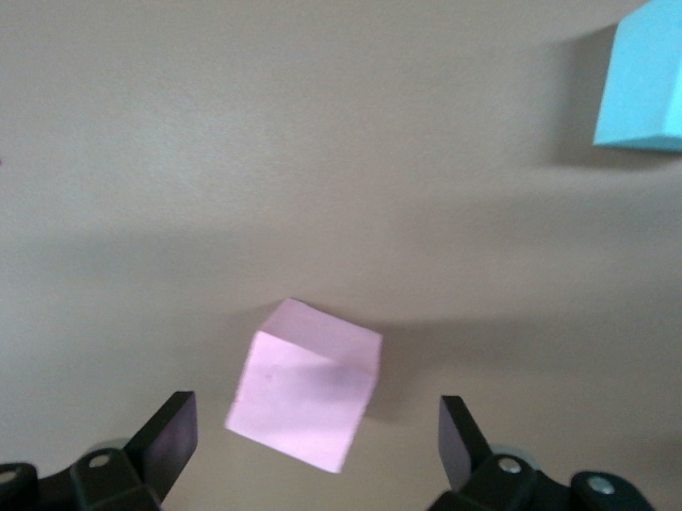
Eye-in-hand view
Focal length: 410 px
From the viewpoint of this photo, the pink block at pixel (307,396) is 204 mm away.
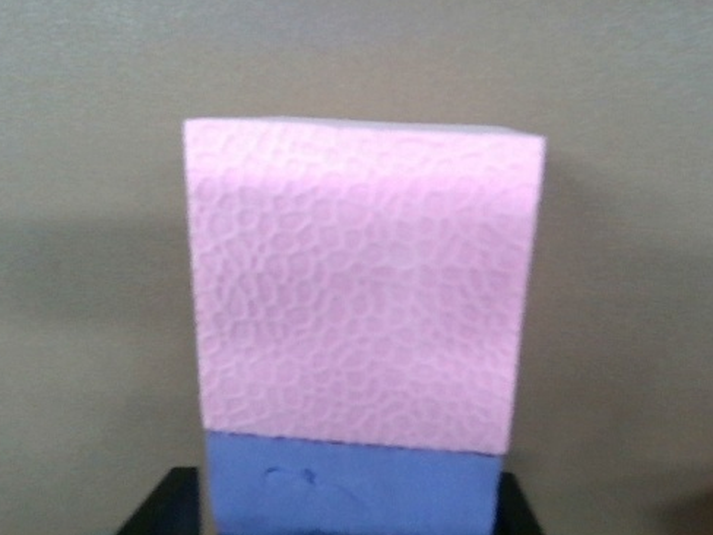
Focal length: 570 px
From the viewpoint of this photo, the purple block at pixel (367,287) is 102 mm away.
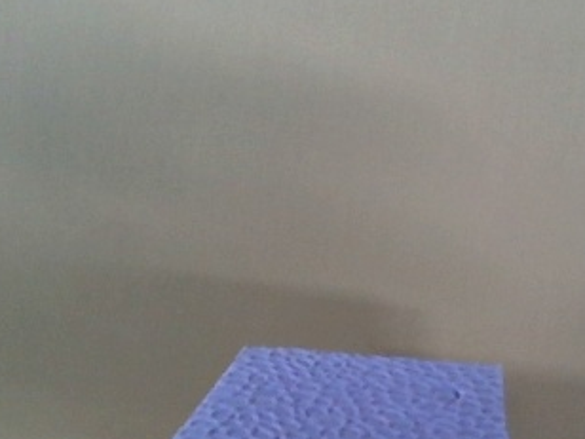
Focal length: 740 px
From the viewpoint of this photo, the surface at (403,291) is 215 mm away.
